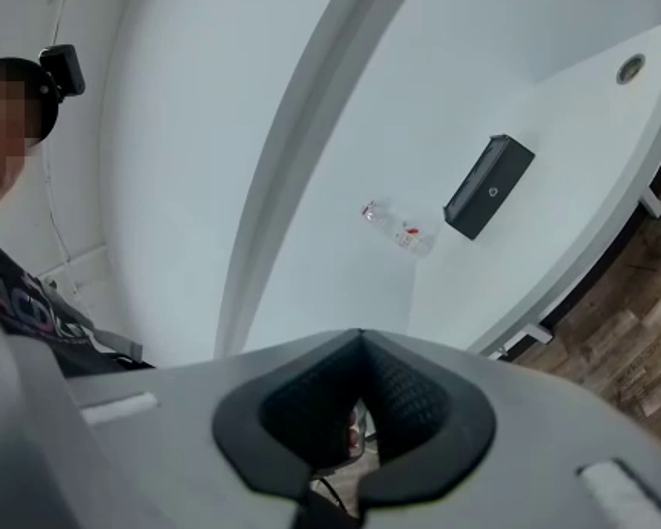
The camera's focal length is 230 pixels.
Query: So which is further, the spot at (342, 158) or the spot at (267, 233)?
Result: The spot at (267, 233)
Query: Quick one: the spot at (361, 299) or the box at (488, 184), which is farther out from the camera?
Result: The spot at (361, 299)
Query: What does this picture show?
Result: A dark gripper is in front of a white surface with a clear plastic bottle and a black box on it, while a person wearing a head-mounted device is partly visible at the left.
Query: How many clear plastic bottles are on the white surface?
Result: There is one clear plastic bottle.
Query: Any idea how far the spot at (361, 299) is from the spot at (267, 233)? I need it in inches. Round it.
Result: 21 inches
